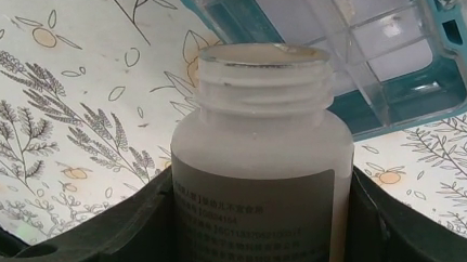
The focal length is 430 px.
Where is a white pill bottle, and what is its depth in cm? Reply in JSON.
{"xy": [261, 157], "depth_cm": 9.9}
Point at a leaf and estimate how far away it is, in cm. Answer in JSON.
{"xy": [117, 92], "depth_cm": 17.9}
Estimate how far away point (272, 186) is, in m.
0.099
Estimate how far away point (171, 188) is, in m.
0.115
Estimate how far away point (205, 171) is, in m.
0.103
